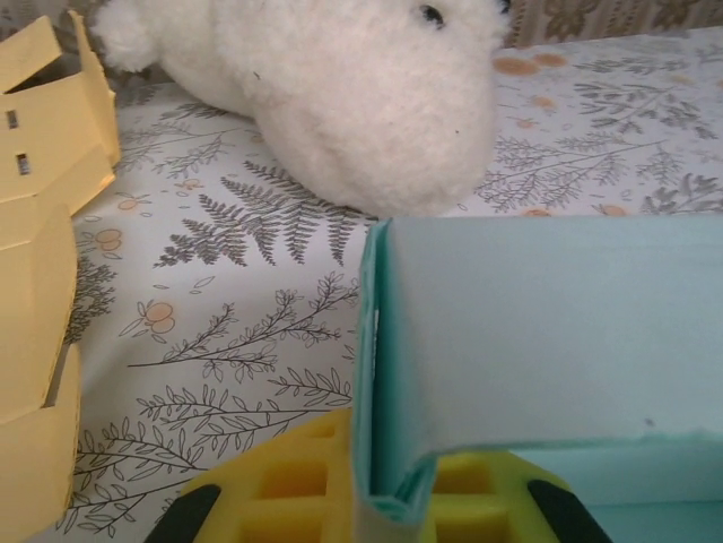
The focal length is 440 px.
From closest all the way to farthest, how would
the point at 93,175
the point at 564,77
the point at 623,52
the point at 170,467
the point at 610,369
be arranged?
the point at 610,369 < the point at 170,467 < the point at 93,175 < the point at 564,77 < the point at 623,52

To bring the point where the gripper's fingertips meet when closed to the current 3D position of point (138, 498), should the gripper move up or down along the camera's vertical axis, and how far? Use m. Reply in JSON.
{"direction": "down", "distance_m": 0.032}

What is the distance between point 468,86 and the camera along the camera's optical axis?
174mm

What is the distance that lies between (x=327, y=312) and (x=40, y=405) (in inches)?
3.95

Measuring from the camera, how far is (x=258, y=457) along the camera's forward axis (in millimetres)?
71

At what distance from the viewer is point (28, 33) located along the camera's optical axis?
0.277m

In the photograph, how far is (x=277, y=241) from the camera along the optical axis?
20.9 centimetres

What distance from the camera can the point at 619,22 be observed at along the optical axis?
46.6 cm

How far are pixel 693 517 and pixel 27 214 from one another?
0.966ft

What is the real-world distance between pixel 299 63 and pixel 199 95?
136 millimetres

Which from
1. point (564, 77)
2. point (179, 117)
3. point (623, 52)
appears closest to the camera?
point (179, 117)

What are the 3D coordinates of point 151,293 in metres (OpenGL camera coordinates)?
(-0.090, -0.009, -0.184)

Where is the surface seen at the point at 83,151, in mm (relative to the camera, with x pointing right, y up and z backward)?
(-156, 67, -241)

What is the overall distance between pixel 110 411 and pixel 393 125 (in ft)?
0.466

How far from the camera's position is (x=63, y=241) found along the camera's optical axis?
0.157 metres

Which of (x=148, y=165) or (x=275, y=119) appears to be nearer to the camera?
(x=275, y=119)

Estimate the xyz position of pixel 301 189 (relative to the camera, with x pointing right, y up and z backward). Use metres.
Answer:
(-0.035, 0.045, -0.239)

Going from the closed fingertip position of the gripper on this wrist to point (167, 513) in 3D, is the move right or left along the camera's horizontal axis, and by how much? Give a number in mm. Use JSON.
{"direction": "left", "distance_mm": 28}

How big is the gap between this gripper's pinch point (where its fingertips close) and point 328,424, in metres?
0.015

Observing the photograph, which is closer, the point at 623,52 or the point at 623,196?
the point at 623,196

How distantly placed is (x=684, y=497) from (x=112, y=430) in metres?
0.178

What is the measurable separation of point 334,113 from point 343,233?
0.064m

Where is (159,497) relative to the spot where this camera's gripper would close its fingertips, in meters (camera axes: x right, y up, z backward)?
(-0.063, -0.032, -0.036)

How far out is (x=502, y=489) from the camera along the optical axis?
0.203 feet

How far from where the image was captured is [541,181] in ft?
0.823

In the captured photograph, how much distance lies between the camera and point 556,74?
0.364 m
